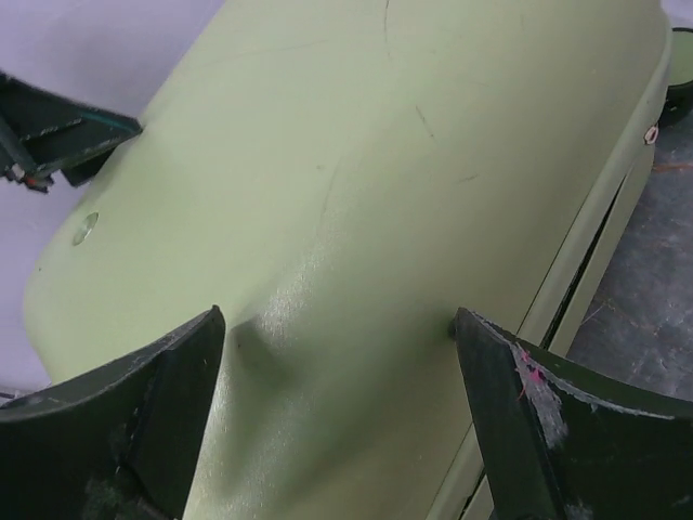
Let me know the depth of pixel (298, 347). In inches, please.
5.8 in, roughly.

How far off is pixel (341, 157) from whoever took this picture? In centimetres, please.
Close to 17.0 cm.

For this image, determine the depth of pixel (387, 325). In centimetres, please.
Estimated at 14.6 cm.

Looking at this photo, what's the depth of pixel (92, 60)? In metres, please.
Estimated at 0.462 m.

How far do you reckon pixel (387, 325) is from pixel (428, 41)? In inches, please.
Approximately 4.7 in.

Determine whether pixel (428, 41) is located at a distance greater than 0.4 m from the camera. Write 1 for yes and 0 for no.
0

